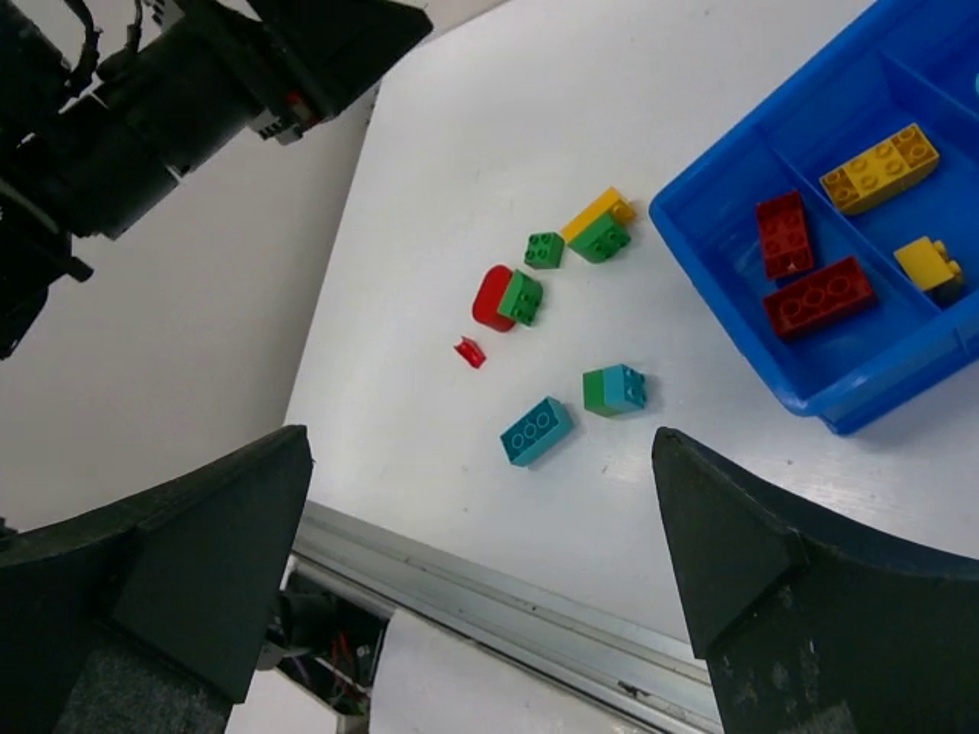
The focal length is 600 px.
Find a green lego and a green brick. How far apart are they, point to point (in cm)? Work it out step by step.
Green lego: at (603, 237), depth ~ 53.7 cm
Green brick: at (522, 298), depth ~ 58.3 cm
Offset in the image plane ~ 8.7 cm
Depth offset = 58.3 - 53.7 = 4.6 cm
Straight-line distance = sqrt(offset in the image plane**2 + depth offset**2) = sqrt(8.7**2 + 4.6**2) = 9.8 cm
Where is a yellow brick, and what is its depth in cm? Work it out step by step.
Pixel: (898, 161)
Opposite edges: (869, 150), (894, 194)
Size in pixels = sqrt((894 - 869)**2 + (194 - 150)**2) = 51 px
Actual size ~ 3.4 cm
Distance from the camera = focal length * actual size / size in pixels = 600 * 3.4 / 51 = 40.0 cm
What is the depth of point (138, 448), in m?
0.791
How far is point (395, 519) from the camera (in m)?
0.658
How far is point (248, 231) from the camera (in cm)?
89.1
